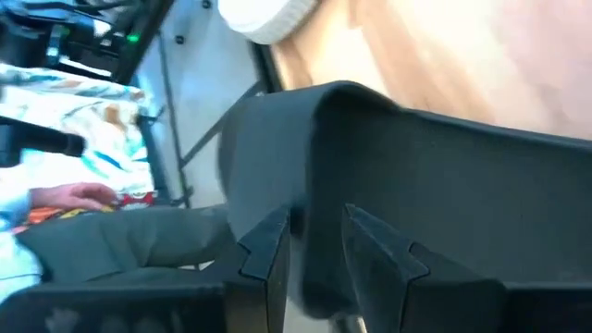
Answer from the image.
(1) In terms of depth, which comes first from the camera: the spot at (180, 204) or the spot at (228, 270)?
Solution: spot at (228, 270)
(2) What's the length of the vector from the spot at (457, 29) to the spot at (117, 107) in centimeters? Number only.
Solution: 261.6
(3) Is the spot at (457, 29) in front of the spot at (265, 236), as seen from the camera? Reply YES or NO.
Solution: NO
